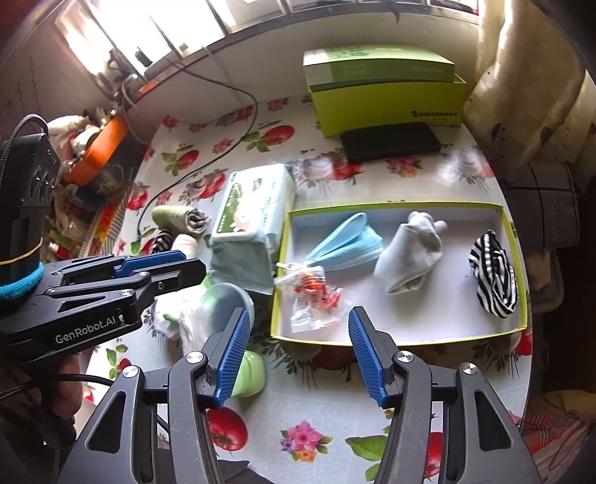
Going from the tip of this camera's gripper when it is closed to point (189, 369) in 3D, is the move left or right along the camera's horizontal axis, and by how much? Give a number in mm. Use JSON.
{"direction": "left", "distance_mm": 39}

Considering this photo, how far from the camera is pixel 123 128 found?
469 mm

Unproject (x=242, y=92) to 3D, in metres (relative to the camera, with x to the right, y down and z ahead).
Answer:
(-0.136, -0.396, 0.453)

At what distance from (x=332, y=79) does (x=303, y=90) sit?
0.22m

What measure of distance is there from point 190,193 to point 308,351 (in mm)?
375

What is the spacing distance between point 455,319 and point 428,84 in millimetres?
344

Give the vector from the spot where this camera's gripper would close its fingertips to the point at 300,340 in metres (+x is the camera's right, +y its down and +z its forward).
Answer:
(0.002, 0.053, 0.095)

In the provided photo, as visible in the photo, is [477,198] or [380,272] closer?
[380,272]

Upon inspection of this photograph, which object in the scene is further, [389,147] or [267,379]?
[389,147]

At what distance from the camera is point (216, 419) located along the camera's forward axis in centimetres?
22.8

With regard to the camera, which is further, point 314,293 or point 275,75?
point 275,75

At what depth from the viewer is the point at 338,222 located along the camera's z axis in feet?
0.92

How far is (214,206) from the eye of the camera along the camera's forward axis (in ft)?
1.25

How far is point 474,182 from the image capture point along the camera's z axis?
0.25 meters

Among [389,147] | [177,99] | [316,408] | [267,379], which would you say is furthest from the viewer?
[177,99]

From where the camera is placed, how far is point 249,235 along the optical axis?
0.24 metres

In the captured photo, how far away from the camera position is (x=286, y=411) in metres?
0.21

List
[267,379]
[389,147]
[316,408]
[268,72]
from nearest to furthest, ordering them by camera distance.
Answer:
[316,408] < [267,379] < [389,147] < [268,72]

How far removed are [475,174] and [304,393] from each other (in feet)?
1.26

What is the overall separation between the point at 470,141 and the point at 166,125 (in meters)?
0.72

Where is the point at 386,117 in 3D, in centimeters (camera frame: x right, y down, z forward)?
(15.1, -23.2, 32.0)

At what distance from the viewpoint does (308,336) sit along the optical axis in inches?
8.94

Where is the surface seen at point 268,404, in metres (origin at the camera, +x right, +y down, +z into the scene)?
(-0.034, 0.176, 0.223)

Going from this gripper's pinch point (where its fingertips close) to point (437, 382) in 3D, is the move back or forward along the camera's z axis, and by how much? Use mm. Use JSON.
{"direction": "back", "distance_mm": 66}

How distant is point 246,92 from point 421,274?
530mm

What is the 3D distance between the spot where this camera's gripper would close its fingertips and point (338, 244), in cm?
13.2

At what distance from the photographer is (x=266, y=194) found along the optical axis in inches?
10.45
